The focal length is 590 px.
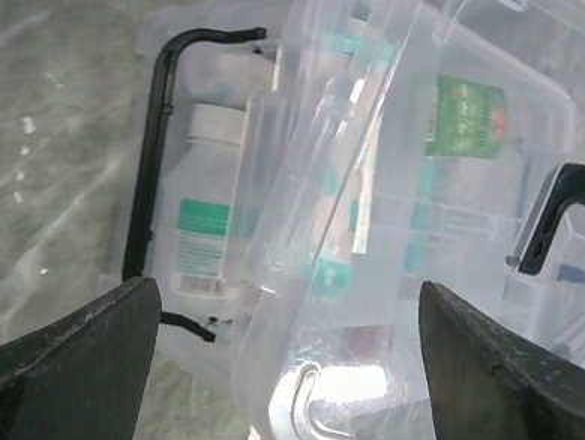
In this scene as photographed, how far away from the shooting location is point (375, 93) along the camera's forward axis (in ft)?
0.647

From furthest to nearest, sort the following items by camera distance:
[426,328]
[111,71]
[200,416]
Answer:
[200,416] > [111,71] > [426,328]

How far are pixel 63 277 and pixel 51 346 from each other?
185mm

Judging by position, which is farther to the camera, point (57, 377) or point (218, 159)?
point (218, 159)

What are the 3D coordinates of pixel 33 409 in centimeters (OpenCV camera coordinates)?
(-3.6, 2.6, 8.2)

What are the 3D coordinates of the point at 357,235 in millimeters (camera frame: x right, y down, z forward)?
(24, 5, 211)

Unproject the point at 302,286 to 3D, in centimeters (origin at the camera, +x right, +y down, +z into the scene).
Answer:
(0.3, 2.1, 19.0)

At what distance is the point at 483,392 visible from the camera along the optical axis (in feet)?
0.297

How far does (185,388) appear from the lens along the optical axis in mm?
327

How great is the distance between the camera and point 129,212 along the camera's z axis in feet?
0.943

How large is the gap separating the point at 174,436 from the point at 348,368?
6.17 inches

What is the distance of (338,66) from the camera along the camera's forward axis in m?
0.192

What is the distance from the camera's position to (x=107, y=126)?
27.3cm

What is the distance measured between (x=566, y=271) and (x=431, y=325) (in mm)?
93

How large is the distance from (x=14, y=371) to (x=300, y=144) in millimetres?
119

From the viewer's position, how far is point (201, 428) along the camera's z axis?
340 millimetres

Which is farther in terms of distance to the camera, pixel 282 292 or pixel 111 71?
pixel 111 71

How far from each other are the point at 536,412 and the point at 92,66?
244 mm

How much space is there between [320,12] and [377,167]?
0.186 ft

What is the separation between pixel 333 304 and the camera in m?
0.209

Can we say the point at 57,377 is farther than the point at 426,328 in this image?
No

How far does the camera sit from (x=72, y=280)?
273 millimetres

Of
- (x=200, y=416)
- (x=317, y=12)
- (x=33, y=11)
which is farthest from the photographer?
(x=200, y=416)
